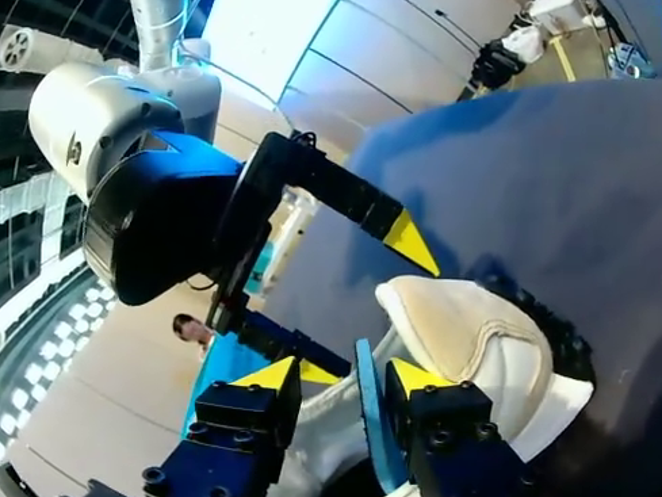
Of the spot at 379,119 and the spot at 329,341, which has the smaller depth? spot at 329,341
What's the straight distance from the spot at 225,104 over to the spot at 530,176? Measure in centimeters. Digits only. 219.1
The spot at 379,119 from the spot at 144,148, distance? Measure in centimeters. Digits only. 209.4
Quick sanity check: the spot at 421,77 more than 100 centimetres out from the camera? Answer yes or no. Yes
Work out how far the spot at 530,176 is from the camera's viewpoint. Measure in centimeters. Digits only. 20.2
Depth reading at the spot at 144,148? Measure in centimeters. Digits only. 12.9
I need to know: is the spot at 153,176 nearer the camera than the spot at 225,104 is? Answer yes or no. Yes
